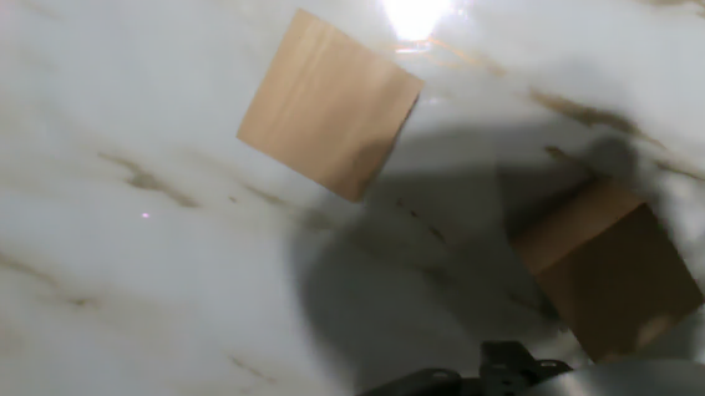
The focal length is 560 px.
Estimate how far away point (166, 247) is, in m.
0.310
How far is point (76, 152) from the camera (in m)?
0.297
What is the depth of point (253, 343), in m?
0.325
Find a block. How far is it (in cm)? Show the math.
Location: (336, 95)
Endpoints: (266, 72), (394, 142)
Span in pixels = √((394 - 266)² + (142 - 72)²) = 146 px
Physical span ≈ 6.0 cm
Depth = focal length · physical span / span in pixels = 560 · 6.0 / 146 = 23.0 cm
